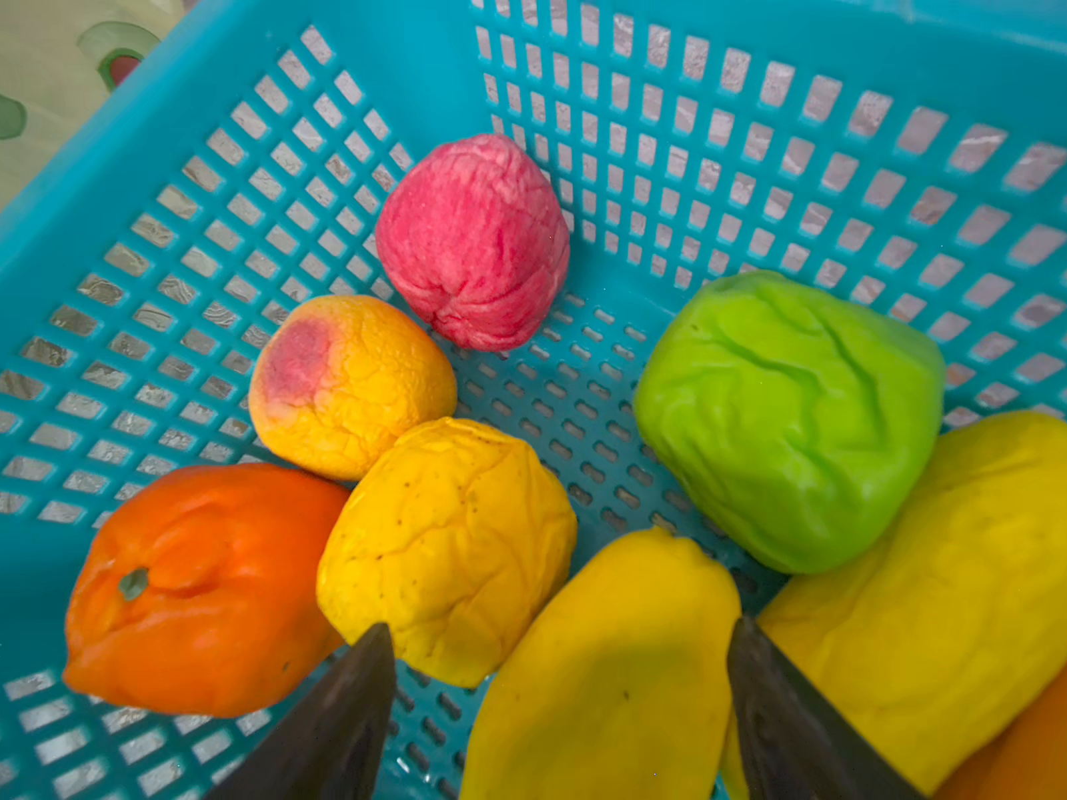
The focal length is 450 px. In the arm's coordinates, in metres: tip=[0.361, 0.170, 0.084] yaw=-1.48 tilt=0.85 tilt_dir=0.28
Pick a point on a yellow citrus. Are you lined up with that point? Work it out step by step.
Yellow citrus: at (447, 547)
Going straight down, the gripper lands at: (566, 635)
Error right in the picture ≈ -0.026 m
Error up in the picture ≈ 0.019 m
Picture right, in the arm's axes = (cos(yaw), sin(yaw)) = (cos(-1.48), sin(-1.48)) = (0.091, -0.996)
Picture up, in the arm's axes = (-sin(yaw), cos(yaw)) = (0.996, 0.091)
Move = error right × picture right + error up × picture up = -0.026 × (0.091, -0.996) + 0.019 × (0.996, 0.091) = (0.017, 0.028) m
Goal = tip + move = (0.361, 0.170) + (0.017, 0.028) = (0.378, 0.198) m
Distance to move = √(0.017² + 0.028²) = 0.033 m
Lined up (within 0.02 m)? 0.033 ≥ 0.02, so no
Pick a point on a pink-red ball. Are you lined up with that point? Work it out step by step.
Pink-red ball: at (471, 242)
Going straight down, the gripper lands at: (566, 635)
Error right in the picture ≈ -0.025 m
Error up in the picture ≈ 0.101 m
Picture right, in the arm's axes = (cos(yaw), sin(yaw)) = (cos(-1.48), sin(-1.48)) = (0.091, -0.996)
Picture up, in the arm's axes = (-sin(yaw), cos(yaw)) = (0.996, 0.091)
Move = error right × picture right + error up × picture up = -0.025 × (0.091, -0.996) + 0.101 × (0.996, 0.091) = (0.098, 0.034) m
Goal = tip + move = (0.361, 0.170) + (0.098, 0.034) = (0.459, 0.204) m
Distance to move = √(0.098² + 0.034²) = 0.104 m
Lined up (within 0.02 m)? 0.104 ≥ 0.02, so no
